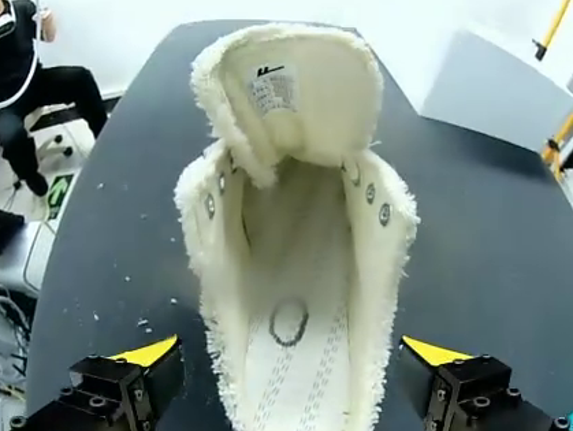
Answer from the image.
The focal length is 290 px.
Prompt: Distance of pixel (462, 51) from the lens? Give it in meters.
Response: 0.254 meters

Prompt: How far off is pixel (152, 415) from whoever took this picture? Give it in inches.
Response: 2.8 inches

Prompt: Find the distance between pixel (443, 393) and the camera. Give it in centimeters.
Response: 6.5 centimeters

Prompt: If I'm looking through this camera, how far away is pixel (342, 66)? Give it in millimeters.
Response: 116 millimeters

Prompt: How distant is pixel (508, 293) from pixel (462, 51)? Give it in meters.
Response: 0.272 meters

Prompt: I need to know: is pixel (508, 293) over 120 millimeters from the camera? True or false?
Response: true

